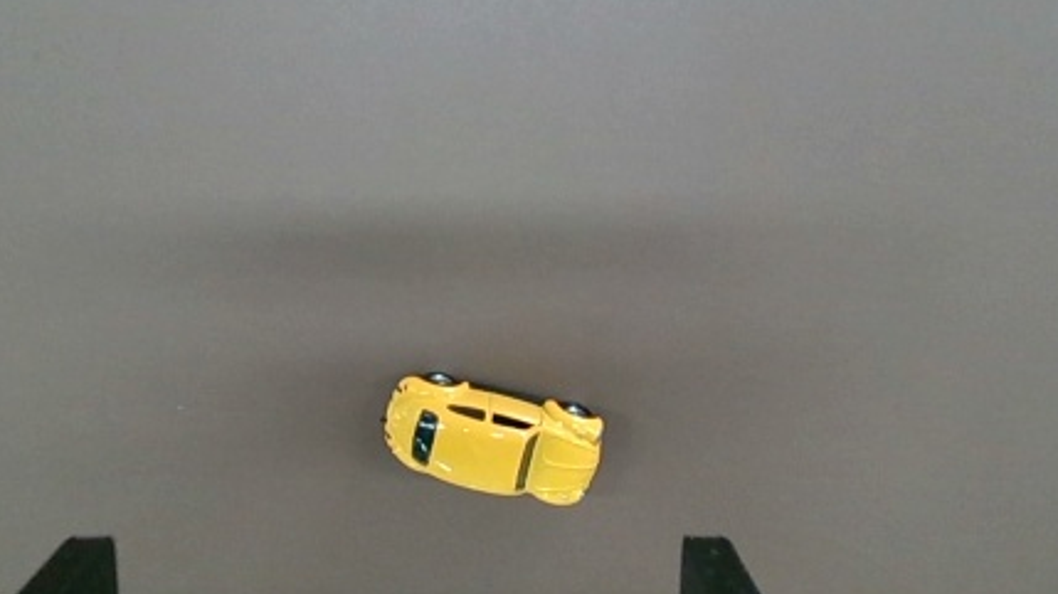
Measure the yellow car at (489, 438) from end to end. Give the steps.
Actual span ≈ 10.3 cm
Opposite edges: (386, 415), (598, 463)
Span in pixels = √((598 − 386)² + (463 − 415)²) = 217 px
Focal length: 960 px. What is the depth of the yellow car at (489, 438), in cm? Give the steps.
Depth = focal length × actual span / span in pixels = 960 × 10.3 / 217 = 45.6 cm
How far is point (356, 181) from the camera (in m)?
0.463
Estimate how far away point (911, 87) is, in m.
0.449
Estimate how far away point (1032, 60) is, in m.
0.446
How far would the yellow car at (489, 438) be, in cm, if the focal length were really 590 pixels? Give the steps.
Depth = focal length × actual span / span in pixels = 590 × 10.3 / 217 = 28.0 cm
